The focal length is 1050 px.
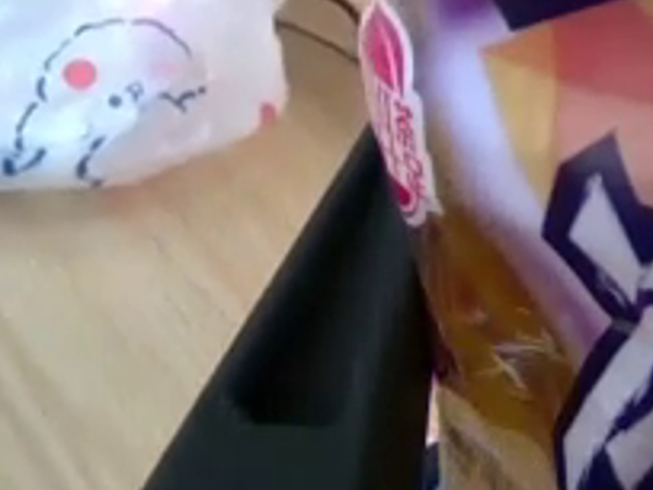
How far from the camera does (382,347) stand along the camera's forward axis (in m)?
0.09

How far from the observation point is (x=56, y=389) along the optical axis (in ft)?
1.25

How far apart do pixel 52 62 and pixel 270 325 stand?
0.37 metres

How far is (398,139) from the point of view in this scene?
0.09m

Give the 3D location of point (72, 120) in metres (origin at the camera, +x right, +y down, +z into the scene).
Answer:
(-0.096, -0.050, 0.445)

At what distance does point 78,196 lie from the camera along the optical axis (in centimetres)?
47.6

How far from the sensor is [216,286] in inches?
17.47

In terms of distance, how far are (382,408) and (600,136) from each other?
0.102ft

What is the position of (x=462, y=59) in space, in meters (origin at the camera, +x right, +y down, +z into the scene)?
(0.009, -0.013, 0.072)

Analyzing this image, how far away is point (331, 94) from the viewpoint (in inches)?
25.03

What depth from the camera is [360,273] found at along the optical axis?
0.329ft

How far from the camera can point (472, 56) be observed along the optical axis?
71 mm

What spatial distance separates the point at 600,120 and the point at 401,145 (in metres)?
0.02

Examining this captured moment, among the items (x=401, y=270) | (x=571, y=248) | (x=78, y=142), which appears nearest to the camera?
(x=571, y=248)

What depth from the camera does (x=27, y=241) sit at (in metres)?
0.44

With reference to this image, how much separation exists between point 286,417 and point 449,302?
16 mm

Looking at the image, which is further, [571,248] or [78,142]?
[78,142]

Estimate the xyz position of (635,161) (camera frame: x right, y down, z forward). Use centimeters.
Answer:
(2.1, -0.5, 6.9)

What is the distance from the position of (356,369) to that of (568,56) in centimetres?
3.5

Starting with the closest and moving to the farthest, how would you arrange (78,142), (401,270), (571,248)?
(571,248) → (401,270) → (78,142)

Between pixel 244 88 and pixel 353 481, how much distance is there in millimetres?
435

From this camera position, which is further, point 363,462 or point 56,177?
point 56,177
